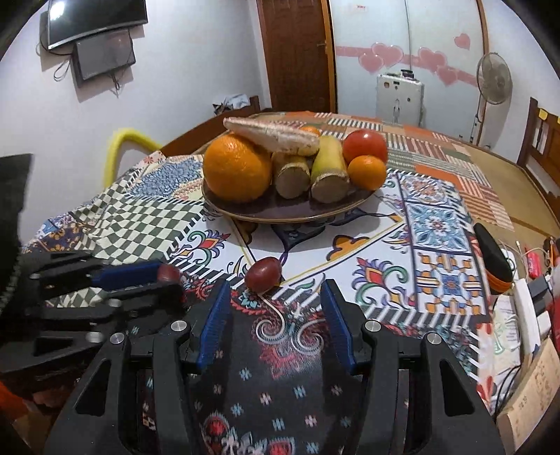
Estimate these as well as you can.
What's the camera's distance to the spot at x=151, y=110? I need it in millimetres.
1147 millimetres.
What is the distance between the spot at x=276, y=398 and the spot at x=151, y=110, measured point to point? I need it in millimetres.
roughly 1639 millimetres
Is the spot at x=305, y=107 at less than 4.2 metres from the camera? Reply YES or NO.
YES
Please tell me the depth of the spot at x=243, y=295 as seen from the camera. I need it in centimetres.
It's about 14.5 centimetres away.
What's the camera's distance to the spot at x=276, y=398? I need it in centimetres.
9.1 centimetres.
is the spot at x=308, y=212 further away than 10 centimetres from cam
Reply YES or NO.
YES
